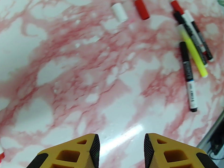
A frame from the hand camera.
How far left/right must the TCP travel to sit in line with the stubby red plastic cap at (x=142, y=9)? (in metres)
right: 0.053 m

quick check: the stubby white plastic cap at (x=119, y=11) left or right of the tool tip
right

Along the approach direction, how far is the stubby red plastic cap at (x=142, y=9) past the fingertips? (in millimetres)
approx. 221 mm

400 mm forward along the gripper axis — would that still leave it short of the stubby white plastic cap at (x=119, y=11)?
no

